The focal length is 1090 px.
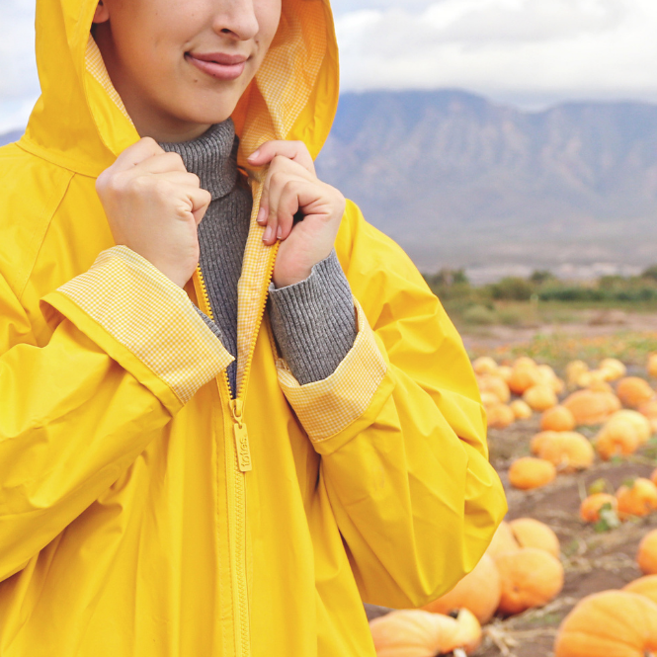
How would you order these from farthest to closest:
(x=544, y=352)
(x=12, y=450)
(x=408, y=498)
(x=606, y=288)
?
1. (x=606, y=288)
2. (x=544, y=352)
3. (x=408, y=498)
4. (x=12, y=450)

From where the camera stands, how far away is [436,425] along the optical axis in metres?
1.95

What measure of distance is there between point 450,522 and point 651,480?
6592 mm

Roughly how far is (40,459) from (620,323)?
27574 mm

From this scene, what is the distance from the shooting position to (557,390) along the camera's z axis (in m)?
13.3

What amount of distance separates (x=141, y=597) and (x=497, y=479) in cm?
74

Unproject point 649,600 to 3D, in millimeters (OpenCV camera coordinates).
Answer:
(1419, 1199, 4886)

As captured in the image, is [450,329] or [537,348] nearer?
[450,329]

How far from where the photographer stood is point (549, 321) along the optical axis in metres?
28.1

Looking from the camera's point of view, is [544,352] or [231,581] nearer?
[231,581]

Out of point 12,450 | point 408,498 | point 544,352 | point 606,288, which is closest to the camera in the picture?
point 12,450

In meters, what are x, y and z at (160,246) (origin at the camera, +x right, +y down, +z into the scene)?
(-0.27, -0.13, 1.72)

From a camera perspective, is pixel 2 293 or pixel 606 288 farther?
pixel 606 288

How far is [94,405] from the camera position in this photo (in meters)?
1.62

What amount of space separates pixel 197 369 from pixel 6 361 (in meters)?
0.29

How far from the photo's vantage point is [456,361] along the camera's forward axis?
215 cm

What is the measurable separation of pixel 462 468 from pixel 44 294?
79 centimetres

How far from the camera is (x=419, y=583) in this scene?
1.97 meters

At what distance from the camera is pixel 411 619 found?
496cm

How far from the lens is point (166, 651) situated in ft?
5.75

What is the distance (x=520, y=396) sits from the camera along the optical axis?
13.5 meters

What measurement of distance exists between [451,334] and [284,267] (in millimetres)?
434

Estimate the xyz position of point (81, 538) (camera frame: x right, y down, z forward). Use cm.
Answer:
(-39, 33, 173)
